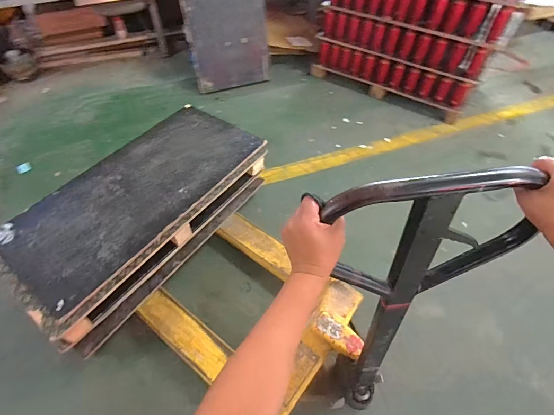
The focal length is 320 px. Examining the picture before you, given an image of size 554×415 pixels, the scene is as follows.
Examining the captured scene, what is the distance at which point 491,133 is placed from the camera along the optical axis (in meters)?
2.120

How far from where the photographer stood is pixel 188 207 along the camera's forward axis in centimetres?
143.8

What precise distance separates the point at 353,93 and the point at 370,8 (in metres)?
0.579

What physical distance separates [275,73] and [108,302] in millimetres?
2051

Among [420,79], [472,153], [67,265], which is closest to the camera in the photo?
[67,265]

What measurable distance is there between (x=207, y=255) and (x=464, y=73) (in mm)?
2104

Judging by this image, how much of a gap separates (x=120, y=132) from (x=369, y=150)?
5.858ft

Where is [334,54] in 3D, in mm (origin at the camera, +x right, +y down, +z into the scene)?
(453, -1227, 2619)

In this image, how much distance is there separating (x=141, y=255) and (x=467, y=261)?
1.119 metres

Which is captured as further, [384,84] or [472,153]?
[384,84]

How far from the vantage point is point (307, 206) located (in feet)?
1.451

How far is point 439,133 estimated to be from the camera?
2.234 m

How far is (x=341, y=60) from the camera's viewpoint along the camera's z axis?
2.637 meters

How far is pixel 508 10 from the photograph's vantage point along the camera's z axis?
2.178 m

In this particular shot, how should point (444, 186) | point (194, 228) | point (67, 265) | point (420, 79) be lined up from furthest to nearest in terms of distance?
point (420, 79)
point (194, 228)
point (67, 265)
point (444, 186)

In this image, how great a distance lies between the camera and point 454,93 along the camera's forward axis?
2269 mm

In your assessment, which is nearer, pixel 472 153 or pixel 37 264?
pixel 37 264

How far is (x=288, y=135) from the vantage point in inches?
91.22

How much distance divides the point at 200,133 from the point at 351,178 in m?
1.032

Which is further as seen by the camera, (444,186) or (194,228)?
(194,228)

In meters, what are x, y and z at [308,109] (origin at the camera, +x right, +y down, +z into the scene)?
(0.225, -0.702, 2.343)

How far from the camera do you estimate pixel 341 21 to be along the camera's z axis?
8.115 ft

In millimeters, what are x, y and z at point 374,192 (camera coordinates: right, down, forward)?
(124, -19, 423)
